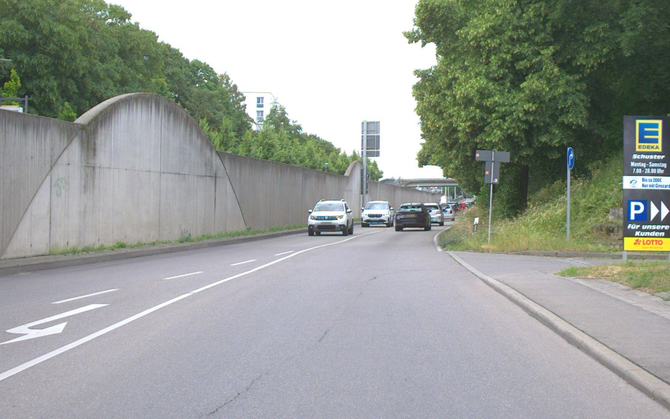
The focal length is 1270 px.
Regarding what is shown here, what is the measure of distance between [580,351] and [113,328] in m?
5.36

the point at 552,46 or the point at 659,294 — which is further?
the point at 552,46

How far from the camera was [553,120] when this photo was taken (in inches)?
1624

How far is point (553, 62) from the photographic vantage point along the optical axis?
42435 millimetres

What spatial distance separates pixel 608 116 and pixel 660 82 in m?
2.32

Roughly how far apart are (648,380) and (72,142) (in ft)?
75.6

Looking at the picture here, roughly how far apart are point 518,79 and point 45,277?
872 inches

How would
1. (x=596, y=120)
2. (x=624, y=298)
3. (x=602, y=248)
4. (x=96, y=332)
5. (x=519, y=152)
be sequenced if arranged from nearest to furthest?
1. (x=96, y=332)
2. (x=624, y=298)
3. (x=602, y=248)
4. (x=519, y=152)
5. (x=596, y=120)

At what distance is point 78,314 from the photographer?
1633cm

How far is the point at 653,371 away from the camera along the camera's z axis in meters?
10.6

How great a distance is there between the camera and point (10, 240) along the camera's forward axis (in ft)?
89.7

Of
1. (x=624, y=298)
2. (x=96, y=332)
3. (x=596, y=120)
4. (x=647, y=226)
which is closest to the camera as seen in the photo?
(x=96, y=332)

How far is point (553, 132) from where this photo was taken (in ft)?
136

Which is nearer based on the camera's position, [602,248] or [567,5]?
[602,248]

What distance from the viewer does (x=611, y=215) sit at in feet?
125

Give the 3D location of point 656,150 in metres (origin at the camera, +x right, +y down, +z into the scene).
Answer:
(6.46, -1.19, 25.62)

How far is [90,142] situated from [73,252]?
120 inches

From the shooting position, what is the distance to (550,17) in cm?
4304

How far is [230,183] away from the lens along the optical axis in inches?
1939

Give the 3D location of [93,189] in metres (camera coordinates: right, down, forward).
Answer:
(-6.23, -0.52, 32.83)

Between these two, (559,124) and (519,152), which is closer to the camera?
(519,152)

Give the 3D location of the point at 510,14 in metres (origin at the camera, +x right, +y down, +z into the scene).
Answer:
(6.00, -6.65, 43.70)

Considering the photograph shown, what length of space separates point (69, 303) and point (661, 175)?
506 inches
